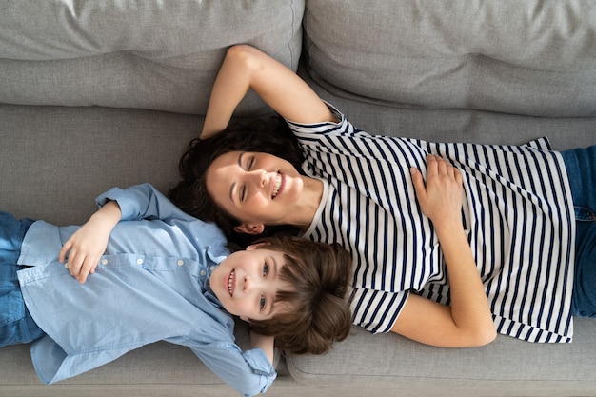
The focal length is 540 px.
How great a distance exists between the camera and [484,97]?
5.68 feet

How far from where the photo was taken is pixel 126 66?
163cm

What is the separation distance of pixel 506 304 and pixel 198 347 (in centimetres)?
89

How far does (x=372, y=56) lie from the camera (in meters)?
1.60

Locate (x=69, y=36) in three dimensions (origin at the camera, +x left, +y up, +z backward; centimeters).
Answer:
(63, 45, -148)

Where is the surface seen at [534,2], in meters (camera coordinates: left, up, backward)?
(-0.66, 0.55, -1.50)

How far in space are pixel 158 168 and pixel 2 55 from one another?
0.55 m

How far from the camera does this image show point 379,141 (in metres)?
1.60

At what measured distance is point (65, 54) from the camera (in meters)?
1.55

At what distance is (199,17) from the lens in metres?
1.46

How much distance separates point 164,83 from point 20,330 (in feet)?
2.66

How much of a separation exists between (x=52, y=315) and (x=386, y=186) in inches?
39.0

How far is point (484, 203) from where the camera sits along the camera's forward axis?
1600 millimetres

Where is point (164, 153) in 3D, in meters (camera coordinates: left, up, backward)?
(0.44, 0.15, -1.75)

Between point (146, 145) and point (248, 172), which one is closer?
point (248, 172)

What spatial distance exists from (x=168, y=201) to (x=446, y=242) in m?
0.82

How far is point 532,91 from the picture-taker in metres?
1.69

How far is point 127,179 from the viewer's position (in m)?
1.73

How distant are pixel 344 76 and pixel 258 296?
2.44ft
